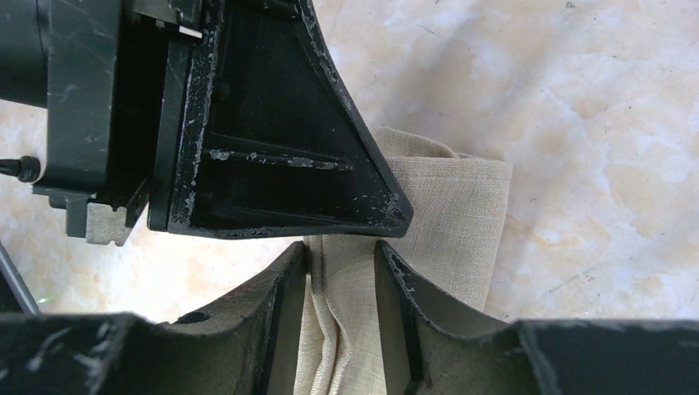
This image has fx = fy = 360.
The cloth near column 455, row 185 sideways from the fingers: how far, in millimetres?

right: 46 millimetres

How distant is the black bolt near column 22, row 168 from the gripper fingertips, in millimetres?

about 324 millimetres

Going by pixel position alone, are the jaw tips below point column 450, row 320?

no

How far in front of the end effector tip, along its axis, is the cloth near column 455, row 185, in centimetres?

about 1.5 centimetres

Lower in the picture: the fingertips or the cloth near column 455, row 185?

the fingertips

